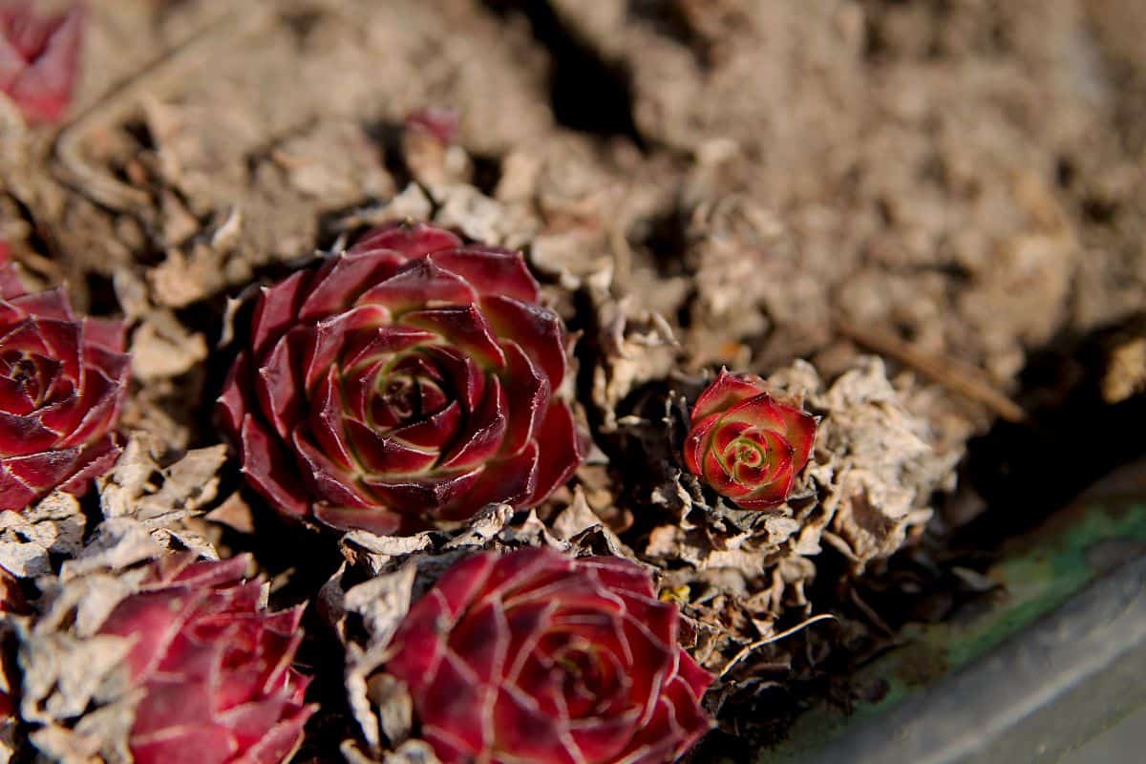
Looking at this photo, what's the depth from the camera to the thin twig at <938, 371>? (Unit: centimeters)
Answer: Roughly 23.2 cm
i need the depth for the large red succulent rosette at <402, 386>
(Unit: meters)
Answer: Roughly 0.186 m
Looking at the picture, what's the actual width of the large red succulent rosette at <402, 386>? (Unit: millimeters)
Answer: Roughly 43 mm
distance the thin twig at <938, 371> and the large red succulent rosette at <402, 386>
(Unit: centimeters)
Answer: Roughly 9.1 cm
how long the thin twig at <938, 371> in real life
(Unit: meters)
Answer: Roughly 0.032 m
